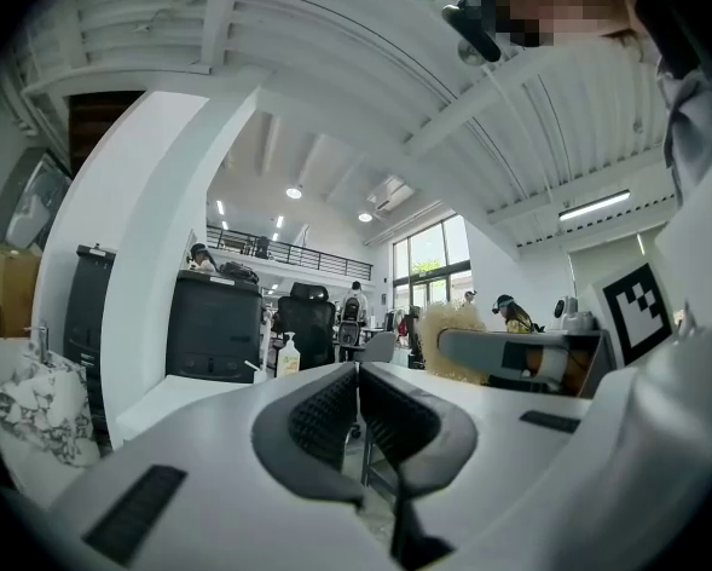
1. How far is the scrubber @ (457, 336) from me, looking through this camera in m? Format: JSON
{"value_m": 0.14}
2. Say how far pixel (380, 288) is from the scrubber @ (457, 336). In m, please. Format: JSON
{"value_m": 7.56}
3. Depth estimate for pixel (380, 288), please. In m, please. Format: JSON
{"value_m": 7.64}
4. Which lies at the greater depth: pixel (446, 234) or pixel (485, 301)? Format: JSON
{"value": "pixel (446, 234)"}
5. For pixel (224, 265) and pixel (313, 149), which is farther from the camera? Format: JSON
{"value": "pixel (313, 149)"}
